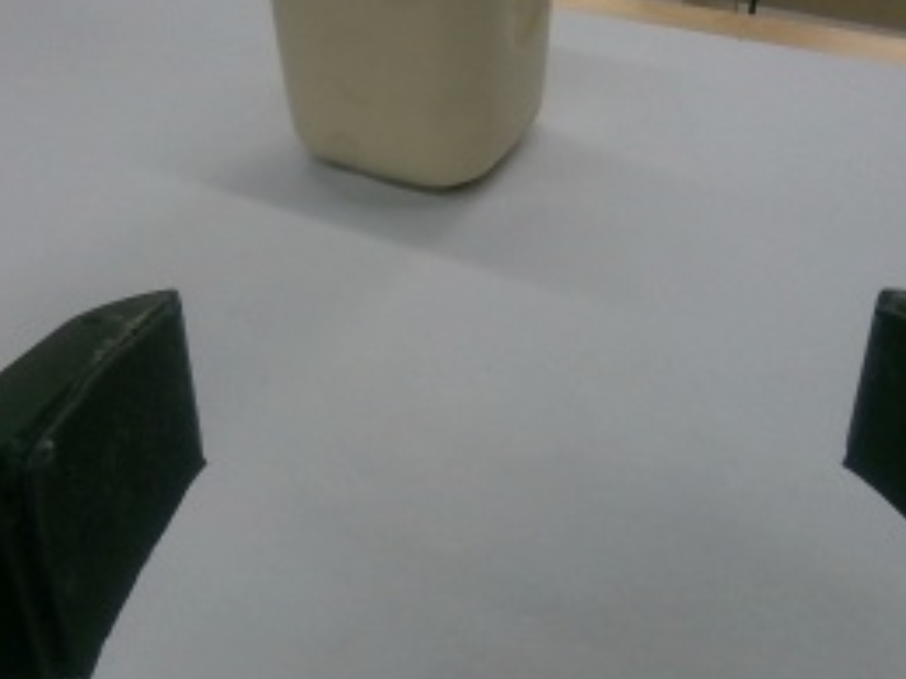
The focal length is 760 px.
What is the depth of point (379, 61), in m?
0.24
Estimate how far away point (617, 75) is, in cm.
35.9
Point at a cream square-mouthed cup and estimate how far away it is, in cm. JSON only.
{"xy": [414, 50], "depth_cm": 23.8}
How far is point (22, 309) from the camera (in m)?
0.23
